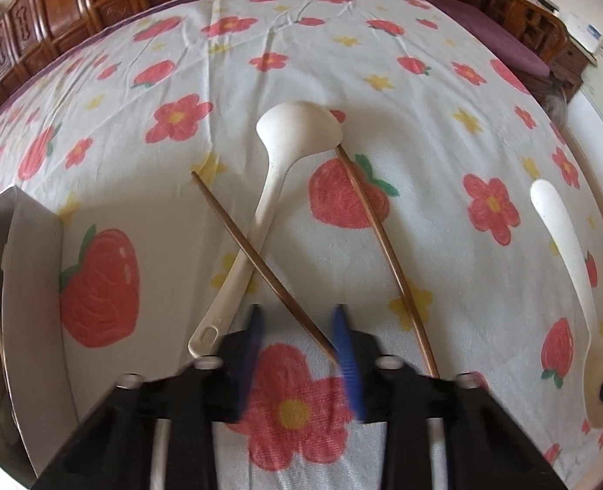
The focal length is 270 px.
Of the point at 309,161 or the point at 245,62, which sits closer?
the point at 309,161

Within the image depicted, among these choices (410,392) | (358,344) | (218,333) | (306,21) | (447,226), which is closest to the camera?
(410,392)

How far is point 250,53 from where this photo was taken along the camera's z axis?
205mm

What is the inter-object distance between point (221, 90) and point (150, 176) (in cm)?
9.2

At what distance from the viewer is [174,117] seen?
17.5cm

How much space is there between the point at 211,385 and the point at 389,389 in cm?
5.5

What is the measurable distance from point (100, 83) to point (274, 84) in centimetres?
23.2

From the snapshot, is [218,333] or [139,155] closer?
[218,333]

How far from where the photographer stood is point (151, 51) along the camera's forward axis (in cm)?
22.3

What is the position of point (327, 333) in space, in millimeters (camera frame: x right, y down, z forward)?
(13, 43, 125)

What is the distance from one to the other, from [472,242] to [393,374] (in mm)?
112

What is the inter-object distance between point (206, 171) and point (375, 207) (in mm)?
106

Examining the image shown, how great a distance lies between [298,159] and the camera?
14.4 cm

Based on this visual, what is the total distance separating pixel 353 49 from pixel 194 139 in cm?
18.0

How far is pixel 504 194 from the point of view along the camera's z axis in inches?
6.11

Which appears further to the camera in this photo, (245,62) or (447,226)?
(245,62)

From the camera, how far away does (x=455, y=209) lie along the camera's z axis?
0.149 meters

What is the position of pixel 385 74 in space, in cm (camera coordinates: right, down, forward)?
(7.5, -15.2, 19.5)

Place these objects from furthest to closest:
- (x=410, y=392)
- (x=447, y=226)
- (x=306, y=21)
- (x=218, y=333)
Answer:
1. (x=306, y=21)
2. (x=447, y=226)
3. (x=218, y=333)
4. (x=410, y=392)

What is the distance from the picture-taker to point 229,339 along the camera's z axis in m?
0.095

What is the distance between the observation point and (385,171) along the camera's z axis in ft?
0.515

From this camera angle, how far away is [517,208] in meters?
0.151

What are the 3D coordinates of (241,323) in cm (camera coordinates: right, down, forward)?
(-3.0, 3.9, 12.6)
